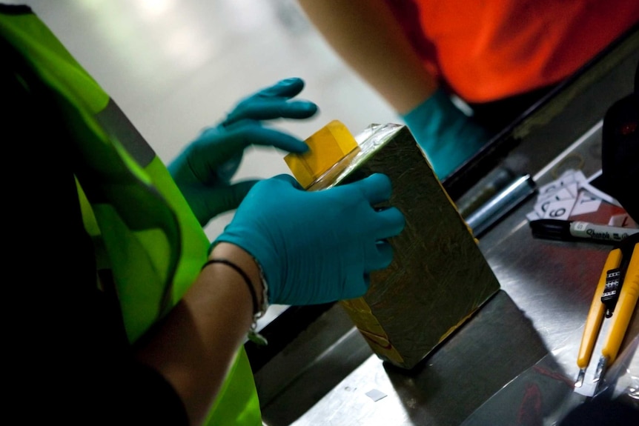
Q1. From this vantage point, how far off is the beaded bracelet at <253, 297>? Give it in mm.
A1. Around 617 mm

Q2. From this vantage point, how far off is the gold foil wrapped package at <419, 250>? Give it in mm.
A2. Around 752 mm

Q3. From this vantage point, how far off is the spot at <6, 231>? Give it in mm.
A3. Around 545 mm

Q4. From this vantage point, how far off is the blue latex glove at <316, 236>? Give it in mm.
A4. Around 674 mm

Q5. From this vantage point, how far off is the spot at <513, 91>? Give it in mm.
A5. Around 1013 mm

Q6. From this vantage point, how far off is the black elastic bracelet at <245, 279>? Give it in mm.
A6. Around 612 mm

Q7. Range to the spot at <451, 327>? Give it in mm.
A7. Around 802 mm

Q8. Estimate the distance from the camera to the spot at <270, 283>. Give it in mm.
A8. Around 640 mm

